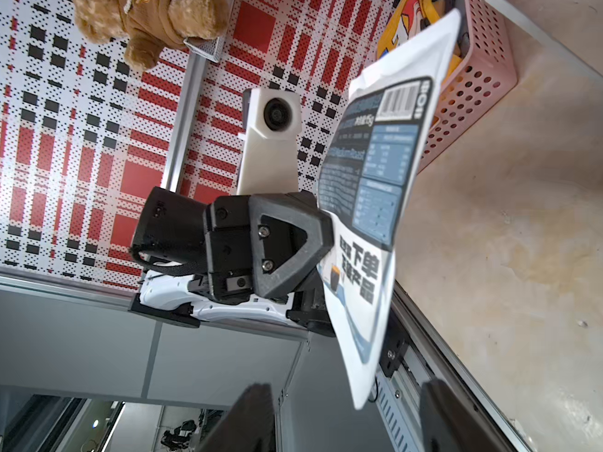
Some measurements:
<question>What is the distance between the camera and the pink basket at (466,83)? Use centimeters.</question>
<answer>about 35.7 cm</answer>
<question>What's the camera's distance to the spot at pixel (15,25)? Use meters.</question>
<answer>about 0.634 m</answer>
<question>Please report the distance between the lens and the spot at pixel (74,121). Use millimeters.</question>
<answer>about 687 mm</answer>
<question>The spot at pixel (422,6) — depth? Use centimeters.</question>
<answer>about 44.8 cm</answer>
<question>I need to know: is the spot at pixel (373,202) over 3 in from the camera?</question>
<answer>yep</answer>
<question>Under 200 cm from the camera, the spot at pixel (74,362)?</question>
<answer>yep</answer>
